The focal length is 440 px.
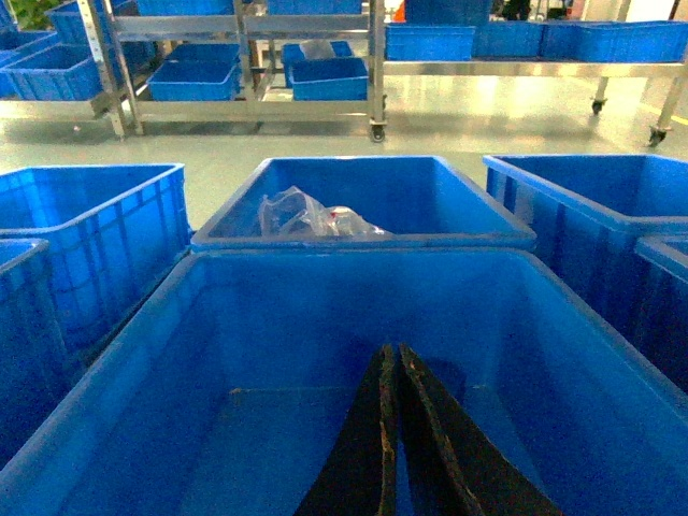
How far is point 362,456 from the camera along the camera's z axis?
0.07 meters

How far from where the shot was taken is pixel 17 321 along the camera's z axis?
39.5 cm

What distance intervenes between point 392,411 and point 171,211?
795 millimetres

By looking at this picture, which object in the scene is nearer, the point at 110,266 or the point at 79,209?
the point at 110,266

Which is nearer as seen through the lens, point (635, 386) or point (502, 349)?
point (635, 386)

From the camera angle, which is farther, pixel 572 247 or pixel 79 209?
pixel 79 209

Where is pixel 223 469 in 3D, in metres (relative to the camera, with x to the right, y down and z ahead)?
(-0.113, 0.176, 0.373)

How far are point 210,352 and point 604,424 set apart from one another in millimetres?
328

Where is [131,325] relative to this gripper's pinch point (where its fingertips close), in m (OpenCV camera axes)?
(-0.157, 0.016, 0.188)

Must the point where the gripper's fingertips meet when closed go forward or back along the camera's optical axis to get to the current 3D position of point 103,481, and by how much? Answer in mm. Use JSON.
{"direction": "forward", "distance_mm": 130}

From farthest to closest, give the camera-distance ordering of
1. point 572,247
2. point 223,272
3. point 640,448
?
point 572,247 → point 223,272 → point 640,448

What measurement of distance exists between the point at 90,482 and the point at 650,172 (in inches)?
39.23

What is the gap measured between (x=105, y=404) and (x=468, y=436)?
0.760 ft

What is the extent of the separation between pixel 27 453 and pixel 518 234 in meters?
0.41

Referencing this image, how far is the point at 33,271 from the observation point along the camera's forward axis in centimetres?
41.7

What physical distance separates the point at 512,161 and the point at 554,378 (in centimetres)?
60.4

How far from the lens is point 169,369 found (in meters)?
0.32

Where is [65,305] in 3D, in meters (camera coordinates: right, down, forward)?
(-0.333, 0.045, 0.495)

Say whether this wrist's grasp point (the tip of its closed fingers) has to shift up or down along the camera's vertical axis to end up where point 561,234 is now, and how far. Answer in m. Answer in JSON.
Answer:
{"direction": "up", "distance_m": 0.066}

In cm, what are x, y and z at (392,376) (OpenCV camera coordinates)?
(0.9, 2.5, 10.0)

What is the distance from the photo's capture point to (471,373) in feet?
1.47

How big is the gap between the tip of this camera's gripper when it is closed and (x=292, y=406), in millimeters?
362

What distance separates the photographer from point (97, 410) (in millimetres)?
228

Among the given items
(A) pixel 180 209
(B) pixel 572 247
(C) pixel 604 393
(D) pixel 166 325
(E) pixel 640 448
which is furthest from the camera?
(A) pixel 180 209

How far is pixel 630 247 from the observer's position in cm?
43.5

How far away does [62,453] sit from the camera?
20.0 centimetres

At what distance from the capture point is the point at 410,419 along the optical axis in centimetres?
8.9
